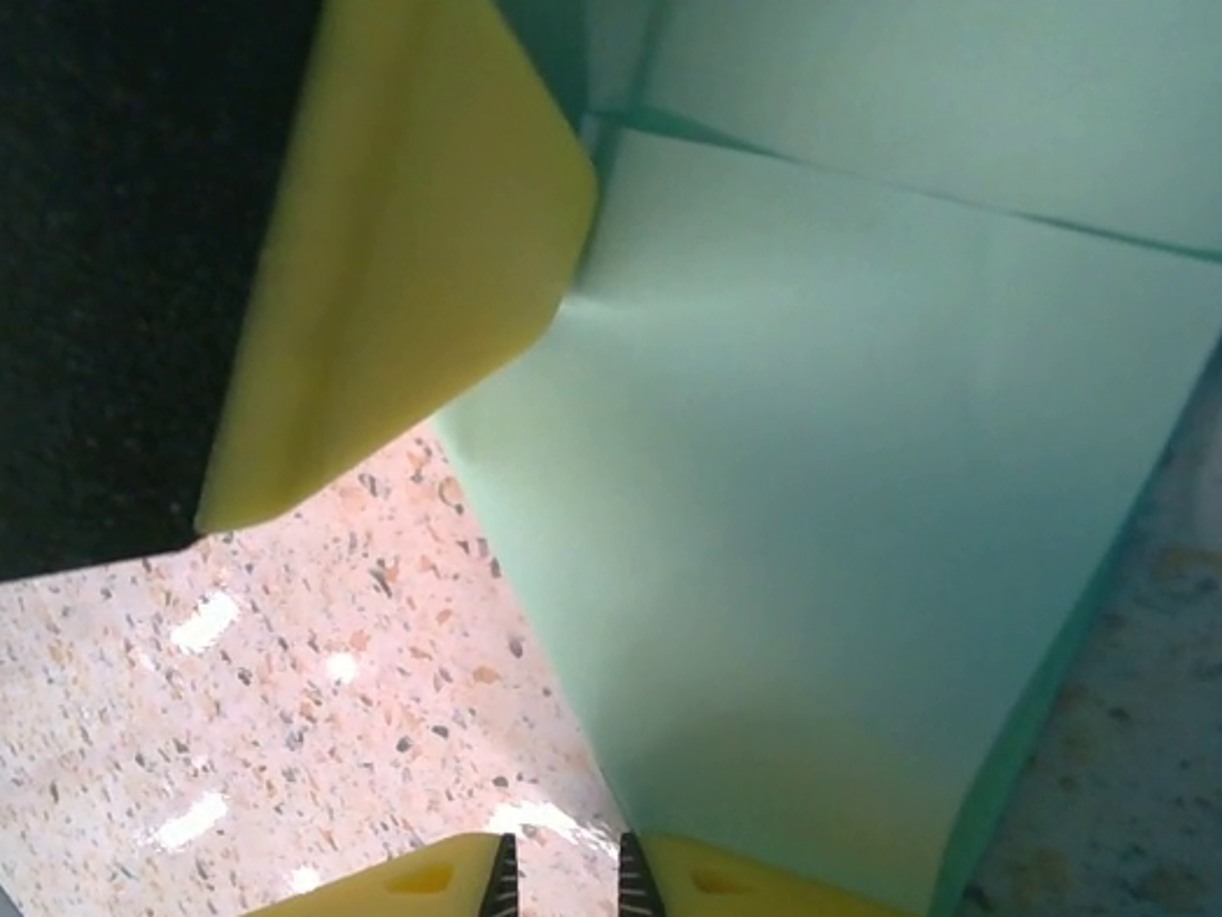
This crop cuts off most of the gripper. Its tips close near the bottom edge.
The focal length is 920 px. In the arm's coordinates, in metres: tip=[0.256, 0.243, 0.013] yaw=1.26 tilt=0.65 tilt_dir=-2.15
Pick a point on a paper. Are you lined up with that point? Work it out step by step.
Paper: pixel (859, 484)
Where the gripper would land if it went straight down: (613, 841)
Gap right in the image ≈ 0.024 m
Gap up in the image ≈ 0.043 m
Image right, in the arm's axes = (cos(yaw), sin(yaw)) = (cos(1.26), sin(1.26)) = (0.306, 0.952)
Image up, in the arm's axes = (-sin(yaw), cos(yaw)) = (-0.952, 0.306)
Move = gap right · image right + gap up · image up = 0.024 · (0.306, 0.952) + 0.043 · (-0.952, 0.306) = (-0.034, 0.036) m
New position = tip + move = (0.256, 0.243) + (-0.034, 0.036) = (0.222, 0.279) m
Distance to move = √((-0.034)² + 0.036²) = 0.050 m
Lined up (within 0.02 m)? 0.050 ≥ 0.02, so no
